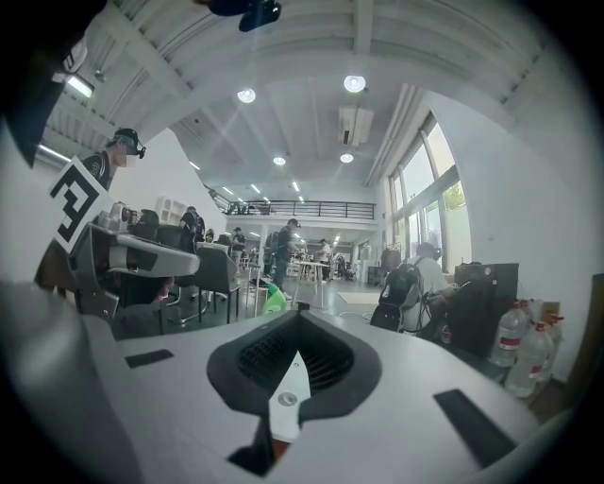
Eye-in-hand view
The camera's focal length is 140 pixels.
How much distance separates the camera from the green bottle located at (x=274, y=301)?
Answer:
~0.484 meters.
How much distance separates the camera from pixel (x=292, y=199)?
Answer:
~6.987 meters.
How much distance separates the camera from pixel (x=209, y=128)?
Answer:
~4.372 meters.
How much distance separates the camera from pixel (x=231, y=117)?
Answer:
~4.058 meters.
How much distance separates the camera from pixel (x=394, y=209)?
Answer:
~4.709 meters.
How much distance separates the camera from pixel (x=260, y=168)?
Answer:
~6.682 meters.
